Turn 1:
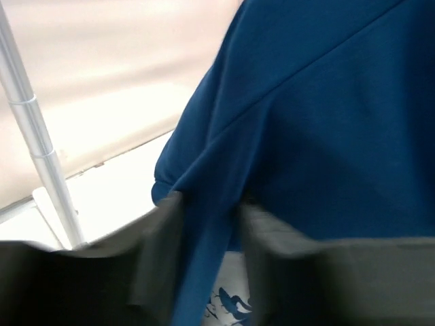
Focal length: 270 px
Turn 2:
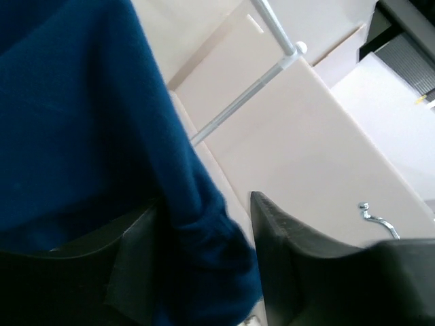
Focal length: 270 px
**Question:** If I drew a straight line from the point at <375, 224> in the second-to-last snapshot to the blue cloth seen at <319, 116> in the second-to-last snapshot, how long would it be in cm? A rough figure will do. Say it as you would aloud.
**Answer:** six centimetres

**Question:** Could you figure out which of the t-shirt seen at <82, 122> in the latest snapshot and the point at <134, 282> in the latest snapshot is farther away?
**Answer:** the t-shirt seen at <82, 122> in the latest snapshot

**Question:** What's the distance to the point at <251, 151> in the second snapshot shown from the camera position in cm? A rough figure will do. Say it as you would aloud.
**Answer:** seventy-eight centimetres

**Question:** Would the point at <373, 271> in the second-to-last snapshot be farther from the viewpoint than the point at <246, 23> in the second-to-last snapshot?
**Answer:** no

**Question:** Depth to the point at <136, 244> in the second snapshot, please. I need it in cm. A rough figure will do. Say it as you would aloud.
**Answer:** nine centimetres

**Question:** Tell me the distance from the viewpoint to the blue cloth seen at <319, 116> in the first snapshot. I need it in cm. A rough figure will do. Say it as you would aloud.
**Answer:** twelve centimetres

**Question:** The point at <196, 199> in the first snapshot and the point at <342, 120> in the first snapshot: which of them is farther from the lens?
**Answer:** the point at <196, 199> in the first snapshot

